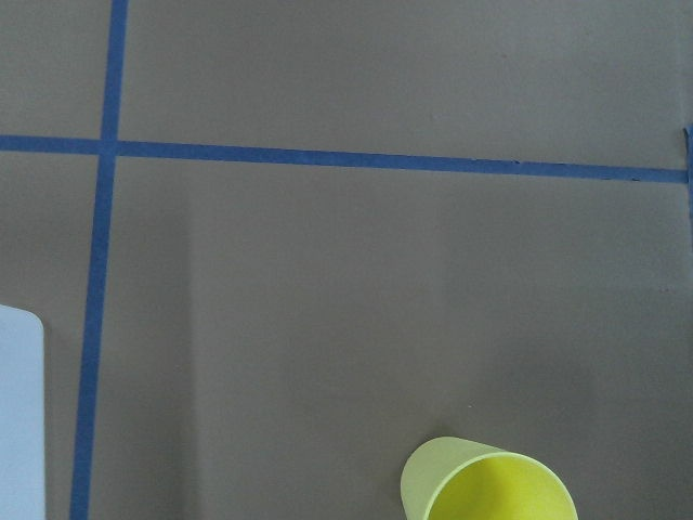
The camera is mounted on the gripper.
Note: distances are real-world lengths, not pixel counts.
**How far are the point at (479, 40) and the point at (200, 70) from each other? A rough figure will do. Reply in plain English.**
They're about 190mm apart.

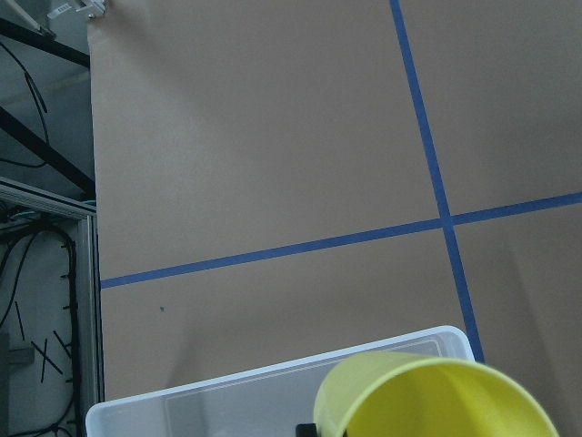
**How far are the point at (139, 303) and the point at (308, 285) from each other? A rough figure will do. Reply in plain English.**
They're about 198mm apart.

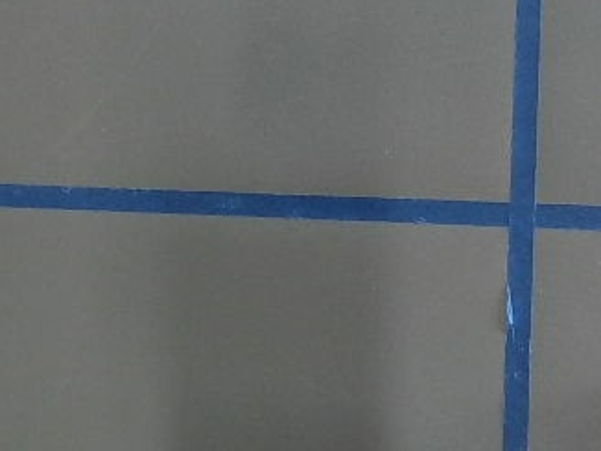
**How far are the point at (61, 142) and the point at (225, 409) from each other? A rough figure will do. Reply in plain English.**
They're about 134mm apart.

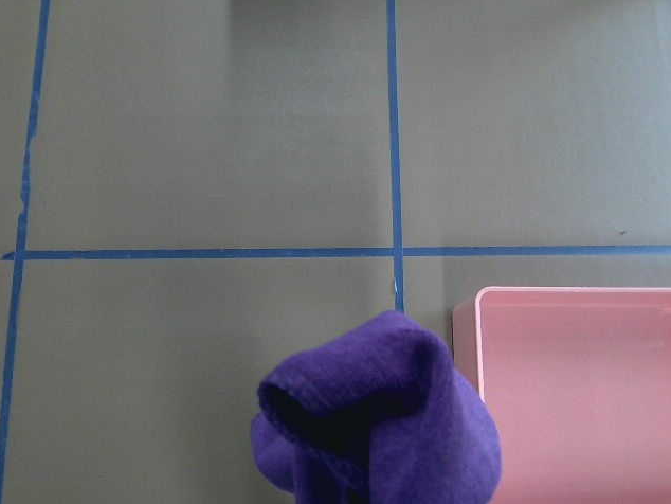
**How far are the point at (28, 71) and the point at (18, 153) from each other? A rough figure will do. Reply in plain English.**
They're about 97mm apart.

